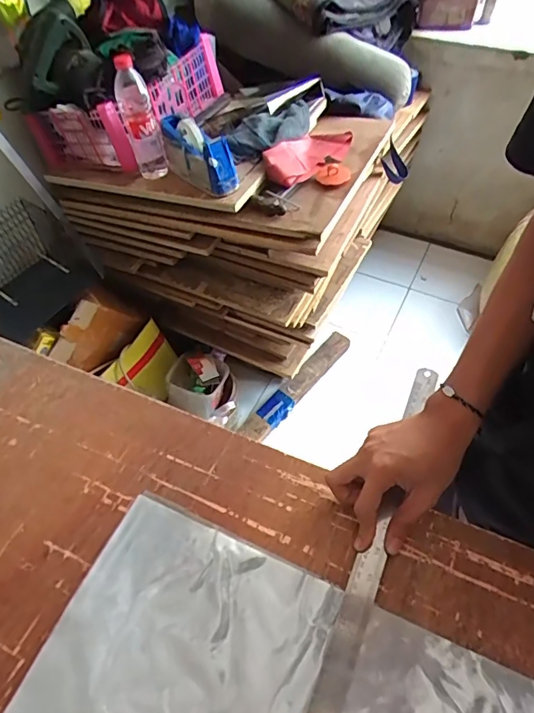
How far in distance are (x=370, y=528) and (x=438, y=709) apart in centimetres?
13.9

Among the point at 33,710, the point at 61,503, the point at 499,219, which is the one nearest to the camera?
the point at 33,710

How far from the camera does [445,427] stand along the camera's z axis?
0.42 metres

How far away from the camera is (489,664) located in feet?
1.23

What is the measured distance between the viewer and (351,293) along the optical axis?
162.4 cm

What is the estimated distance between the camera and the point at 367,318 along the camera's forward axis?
1.65 metres

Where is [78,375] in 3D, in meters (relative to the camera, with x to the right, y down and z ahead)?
(-0.229, 0.023, 0.564)

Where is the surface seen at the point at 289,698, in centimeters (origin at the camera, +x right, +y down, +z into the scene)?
(1.8, 27.0, 36.6)

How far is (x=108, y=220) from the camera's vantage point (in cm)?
111.6

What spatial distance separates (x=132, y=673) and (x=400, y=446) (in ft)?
0.96

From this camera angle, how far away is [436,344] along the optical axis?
5.653ft

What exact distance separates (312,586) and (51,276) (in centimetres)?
82.1

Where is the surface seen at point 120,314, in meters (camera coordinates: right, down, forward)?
(-0.386, -0.110, 1.224)

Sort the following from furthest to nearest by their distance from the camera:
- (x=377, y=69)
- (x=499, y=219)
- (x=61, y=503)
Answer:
(x=499, y=219) > (x=377, y=69) > (x=61, y=503)

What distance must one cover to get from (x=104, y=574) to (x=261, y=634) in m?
0.15

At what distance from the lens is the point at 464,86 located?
1.41 m

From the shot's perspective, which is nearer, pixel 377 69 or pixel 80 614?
pixel 80 614

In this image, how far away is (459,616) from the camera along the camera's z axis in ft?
1.31

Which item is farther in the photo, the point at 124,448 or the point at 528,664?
the point at 124,448

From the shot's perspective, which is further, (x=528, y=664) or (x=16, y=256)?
(x=16, y=256)

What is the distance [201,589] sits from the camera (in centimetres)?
41.4

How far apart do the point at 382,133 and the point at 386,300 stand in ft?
2.35

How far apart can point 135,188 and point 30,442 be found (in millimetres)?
648
